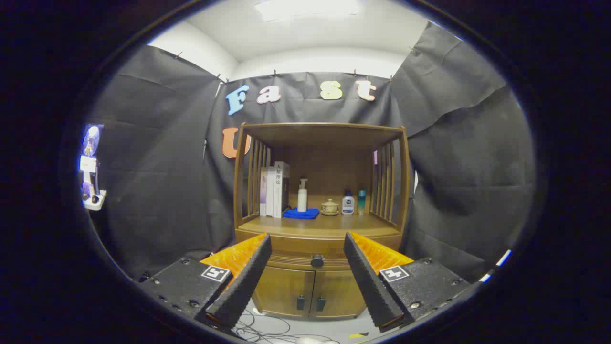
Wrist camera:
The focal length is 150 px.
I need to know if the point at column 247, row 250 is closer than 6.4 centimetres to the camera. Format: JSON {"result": false}
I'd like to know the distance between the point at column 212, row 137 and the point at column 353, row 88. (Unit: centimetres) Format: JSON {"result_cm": 135.1}
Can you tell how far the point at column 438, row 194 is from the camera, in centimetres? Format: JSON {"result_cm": 66.1}
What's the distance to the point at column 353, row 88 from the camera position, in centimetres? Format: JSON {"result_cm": 116.0}
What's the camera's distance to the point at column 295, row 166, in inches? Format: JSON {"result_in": 31.0}
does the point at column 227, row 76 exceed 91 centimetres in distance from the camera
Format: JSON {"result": true}
